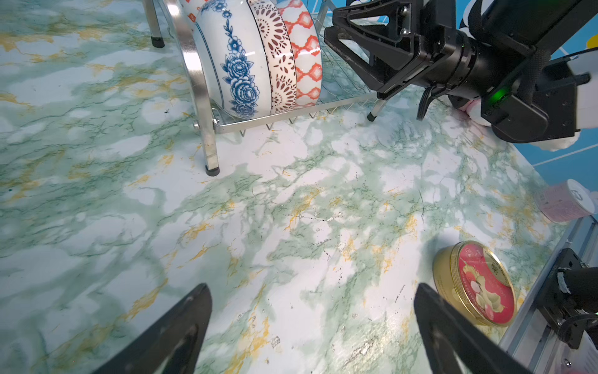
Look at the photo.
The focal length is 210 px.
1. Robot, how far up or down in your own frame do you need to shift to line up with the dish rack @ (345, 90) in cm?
up by 3.9cm
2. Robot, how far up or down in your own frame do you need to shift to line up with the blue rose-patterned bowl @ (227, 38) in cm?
up by 10.5cm
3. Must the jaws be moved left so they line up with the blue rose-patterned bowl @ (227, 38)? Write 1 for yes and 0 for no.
1
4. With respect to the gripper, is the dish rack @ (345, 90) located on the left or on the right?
right
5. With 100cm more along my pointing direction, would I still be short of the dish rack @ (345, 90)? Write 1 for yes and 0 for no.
0
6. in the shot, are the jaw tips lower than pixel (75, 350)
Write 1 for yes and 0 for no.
0
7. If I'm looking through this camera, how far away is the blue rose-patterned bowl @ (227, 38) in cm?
17.6cm
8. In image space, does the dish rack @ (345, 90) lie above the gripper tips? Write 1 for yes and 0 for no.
1
